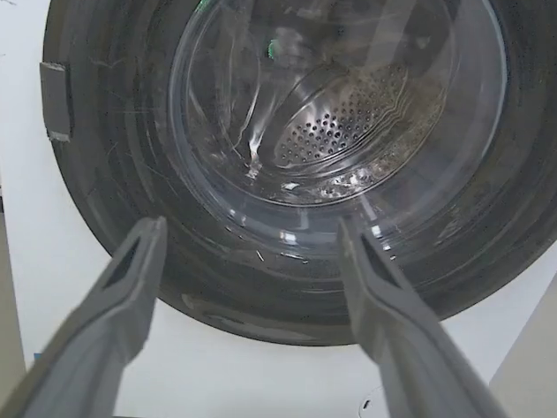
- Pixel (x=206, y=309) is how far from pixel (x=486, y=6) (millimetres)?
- 386 mm or so.
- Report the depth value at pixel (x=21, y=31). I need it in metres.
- Maybe 0.340 m.
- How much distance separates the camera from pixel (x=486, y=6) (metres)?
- Roughly 0.375 m.
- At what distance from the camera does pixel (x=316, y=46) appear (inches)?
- Maybe 16.3 in.
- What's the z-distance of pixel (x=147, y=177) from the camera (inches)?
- 15.6 in.
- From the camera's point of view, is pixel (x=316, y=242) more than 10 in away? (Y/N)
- Y
